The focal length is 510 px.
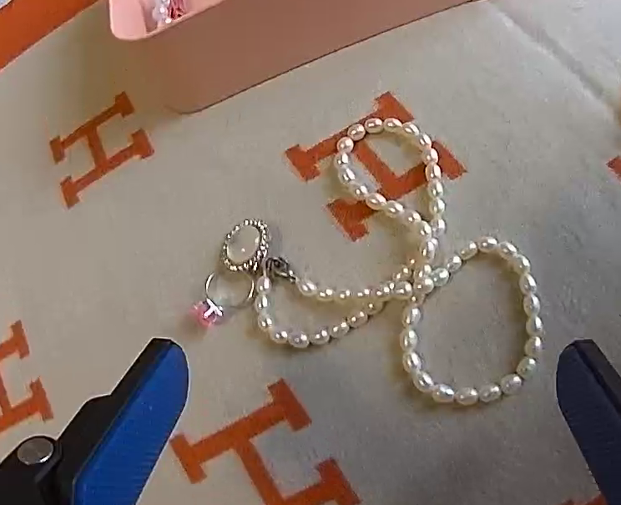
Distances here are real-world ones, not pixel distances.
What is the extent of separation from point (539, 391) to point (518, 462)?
0.02 m

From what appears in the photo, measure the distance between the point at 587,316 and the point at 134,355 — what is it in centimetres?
14.9

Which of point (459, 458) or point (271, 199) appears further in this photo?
point (271, 199)

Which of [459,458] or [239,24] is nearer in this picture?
[459,458]

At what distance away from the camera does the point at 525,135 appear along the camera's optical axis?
0.540 ft

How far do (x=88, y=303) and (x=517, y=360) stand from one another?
0.496 feet

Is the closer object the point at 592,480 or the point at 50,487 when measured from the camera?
the point at 50,487

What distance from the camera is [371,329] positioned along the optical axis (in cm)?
15.5

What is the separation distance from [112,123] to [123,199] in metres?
0.04

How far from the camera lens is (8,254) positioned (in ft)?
0.66

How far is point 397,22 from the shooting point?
0.630 feet

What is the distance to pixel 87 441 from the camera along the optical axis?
0.08m

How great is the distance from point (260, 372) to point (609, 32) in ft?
0.62

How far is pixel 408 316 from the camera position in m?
0.15

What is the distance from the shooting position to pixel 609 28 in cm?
17.2

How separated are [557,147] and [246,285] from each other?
0.383 ft

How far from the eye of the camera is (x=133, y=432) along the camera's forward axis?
9.0 centimetres

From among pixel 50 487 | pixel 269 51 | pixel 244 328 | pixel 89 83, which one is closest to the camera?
pixel 50 487

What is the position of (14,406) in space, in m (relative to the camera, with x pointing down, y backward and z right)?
(0.063, -0.175, -0.119)

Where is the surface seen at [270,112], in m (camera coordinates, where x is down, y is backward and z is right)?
(-0.054, -0.193, -0.016)

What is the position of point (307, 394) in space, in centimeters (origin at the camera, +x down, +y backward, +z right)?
(4.3, -15.3, -0.1)

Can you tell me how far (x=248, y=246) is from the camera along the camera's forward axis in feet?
0.56

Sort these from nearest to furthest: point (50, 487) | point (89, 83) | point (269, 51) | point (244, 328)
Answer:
point (50, 487) → point (244, 328) → point (269, 51) → point (89, 83)
